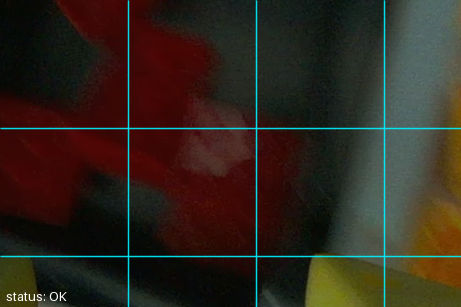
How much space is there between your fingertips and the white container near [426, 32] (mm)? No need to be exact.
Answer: 67
